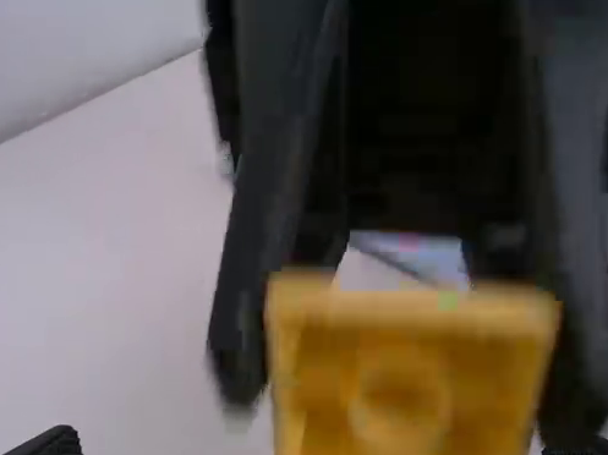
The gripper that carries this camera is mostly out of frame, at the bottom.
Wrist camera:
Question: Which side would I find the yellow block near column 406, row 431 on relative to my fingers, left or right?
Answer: Right.

